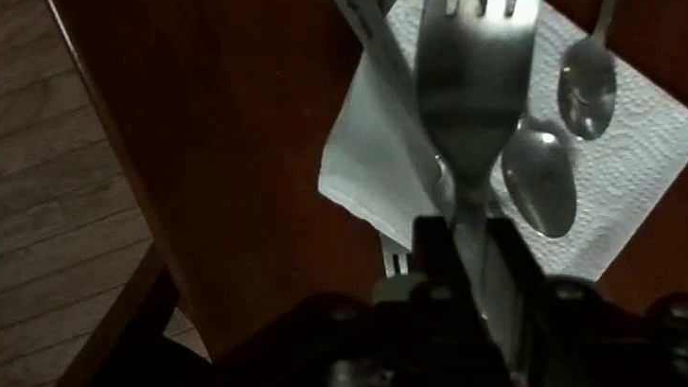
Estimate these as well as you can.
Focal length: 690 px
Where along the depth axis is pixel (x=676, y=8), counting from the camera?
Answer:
13.0 in
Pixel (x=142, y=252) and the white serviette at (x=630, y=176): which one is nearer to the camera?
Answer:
The white serviette at (x=630, y=176)
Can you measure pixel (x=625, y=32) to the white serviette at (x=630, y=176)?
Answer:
2.8 in
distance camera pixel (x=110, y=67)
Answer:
12.6 in
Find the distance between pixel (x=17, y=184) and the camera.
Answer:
44.4 in
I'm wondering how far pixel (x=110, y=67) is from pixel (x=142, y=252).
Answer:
35.3 in
